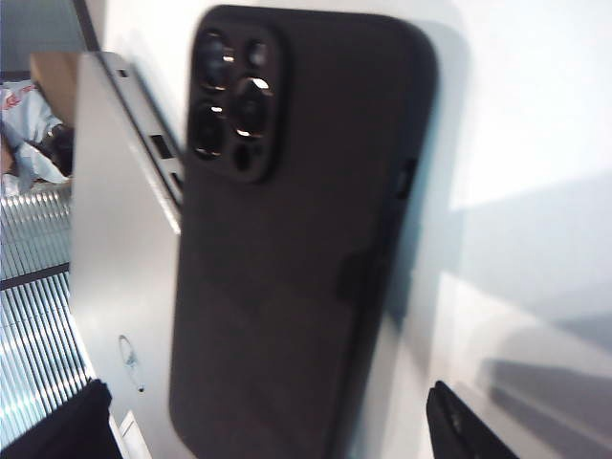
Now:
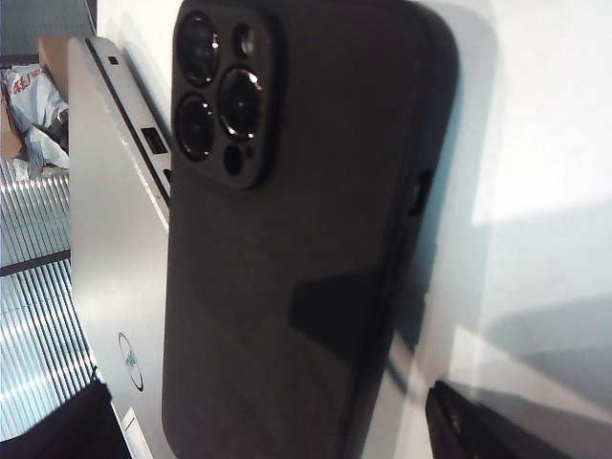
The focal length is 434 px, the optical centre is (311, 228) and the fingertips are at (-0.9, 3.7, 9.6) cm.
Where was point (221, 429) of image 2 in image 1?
[227, 409]
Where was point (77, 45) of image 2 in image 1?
[90, 59]
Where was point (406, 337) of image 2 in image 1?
[395, 312]
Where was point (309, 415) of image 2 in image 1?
[311, 384]
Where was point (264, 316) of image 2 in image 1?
[269, 296]
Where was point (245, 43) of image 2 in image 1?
[254, 55]
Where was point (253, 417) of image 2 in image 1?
[259, 393]
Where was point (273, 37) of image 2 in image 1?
[282, 50]
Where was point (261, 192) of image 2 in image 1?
[268, 185]
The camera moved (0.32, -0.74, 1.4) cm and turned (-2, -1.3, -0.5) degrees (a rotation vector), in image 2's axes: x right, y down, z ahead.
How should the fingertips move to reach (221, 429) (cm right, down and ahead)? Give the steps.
In image 1: (227, 409)
Lens distortion: small
Corrected for the turn = (227, 409) rotated by (2, 1.3, 0.5) degrees = (237, 390)
Shift in y = 390 - 429 = -39 px
Pixels from centre = 390 - 228 = 162 px
Depth = (focal length * move down - pixels from centre * move ahead) / shift = (434 * (-0.74) - 162 * 1.4) / (-39) = (-321.16 - 226.8) / (-39) = -547.96 / (-39) = 14.1 cm
Right of the camera = (x - centre x) * depth / focal length = (221 - 311) * 14.1 / 434 = -2.9 cm
Down from the camera = (y - centre y) * depth / focal length = (429 - 228) * 14.1 / 434 = 6.5 cm
Offset = (right, down, depth) - fingertips = (-2.9, 6.5, 14.1) - (-0.9, 3.7, 9.6) = (-2.0, 2.8, 4.5) cm
Between the fingers? no
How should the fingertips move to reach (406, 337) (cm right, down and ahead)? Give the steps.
In image 1: (395, 312)
Lens distortion: small
Corrected for the turn = (395, 312) rotated by (2, 1.3, 0.5) degrees = (404, 298)
Shift in y = 298 - 337 = -39 px
Pixels from centre = 298 - 228 = 70 px
Depth = (focal length * move down - pixels from centre * move ahead) / shift = (434 * (-0.74) - 70 * 1.4) / (-39) = (-321.16 - 98) / (-39) = -419.16 / (-39) = 10.7 cm
Right of the camera = (x - centre x) * depth / focal length = (406 - 311) * 10.7 / 434 = 2.3 cm
Down from the camera = (y - centre y) * depth / focal length = (337 - 228) * 10.7 / 434 = 2.7 cm
Offset = (right, down, depth) - fingertips = (2.3, 2.7, 10.7) - (-0.9, 3.7, 9.6) = (3.2, -1.0, 1.1) cm
Between the fingers? no
